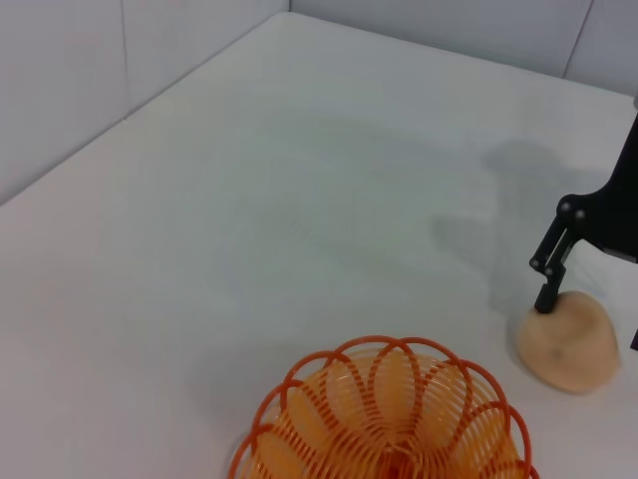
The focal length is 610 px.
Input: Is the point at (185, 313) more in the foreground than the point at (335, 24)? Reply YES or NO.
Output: YES.
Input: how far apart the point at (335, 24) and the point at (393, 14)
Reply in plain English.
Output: That's roughly 8.0 centimetres.
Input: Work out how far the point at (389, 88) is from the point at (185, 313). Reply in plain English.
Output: Somewhere around 41.8 centimetres.
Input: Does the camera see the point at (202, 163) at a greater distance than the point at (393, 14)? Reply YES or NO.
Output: NO.
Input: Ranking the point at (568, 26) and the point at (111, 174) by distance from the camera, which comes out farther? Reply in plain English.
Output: The farther one is the point at (568, 26).
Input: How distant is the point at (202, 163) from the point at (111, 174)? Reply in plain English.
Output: Just about 7.8 centimetres.
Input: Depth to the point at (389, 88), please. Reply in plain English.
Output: Depth: 70.6 centimetres.
